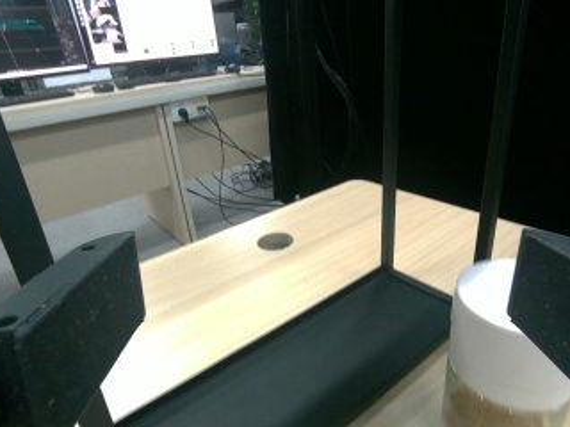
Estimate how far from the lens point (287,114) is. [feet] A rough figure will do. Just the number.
5
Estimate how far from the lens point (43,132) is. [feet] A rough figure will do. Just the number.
4
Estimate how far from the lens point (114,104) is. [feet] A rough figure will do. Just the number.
4
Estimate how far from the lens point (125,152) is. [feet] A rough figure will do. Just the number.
5
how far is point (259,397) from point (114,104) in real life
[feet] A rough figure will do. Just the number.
4
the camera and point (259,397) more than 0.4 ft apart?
yep
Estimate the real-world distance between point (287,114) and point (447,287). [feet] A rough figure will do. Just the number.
4
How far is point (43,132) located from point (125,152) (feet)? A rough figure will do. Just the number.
1
